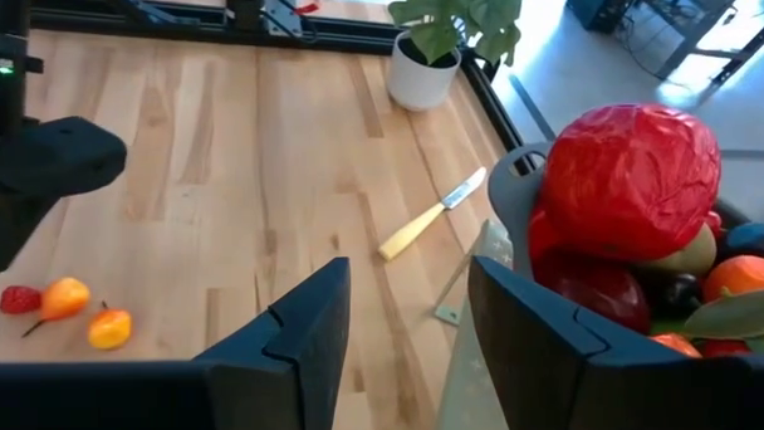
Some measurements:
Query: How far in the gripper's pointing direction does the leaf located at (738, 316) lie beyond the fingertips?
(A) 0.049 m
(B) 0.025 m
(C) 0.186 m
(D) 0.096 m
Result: A
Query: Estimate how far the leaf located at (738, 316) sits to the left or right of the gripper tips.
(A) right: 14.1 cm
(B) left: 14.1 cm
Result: A
